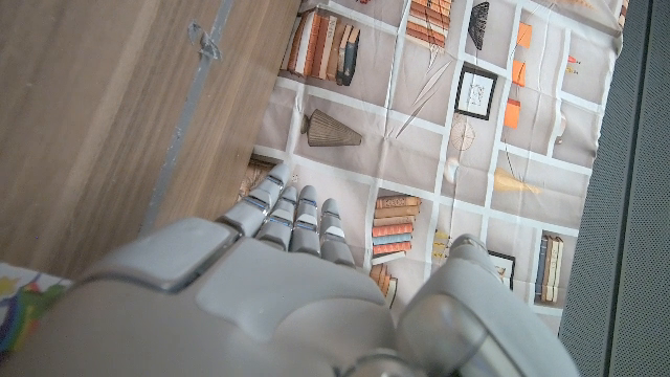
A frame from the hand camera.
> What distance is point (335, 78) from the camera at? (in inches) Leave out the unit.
20.4
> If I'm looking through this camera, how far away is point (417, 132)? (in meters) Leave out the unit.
0.548
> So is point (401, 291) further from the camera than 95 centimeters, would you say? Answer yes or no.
No.
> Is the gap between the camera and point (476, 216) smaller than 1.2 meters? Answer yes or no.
Yes.
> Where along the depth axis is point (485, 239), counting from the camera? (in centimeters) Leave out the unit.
57.9
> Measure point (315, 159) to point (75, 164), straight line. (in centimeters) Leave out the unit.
39.7
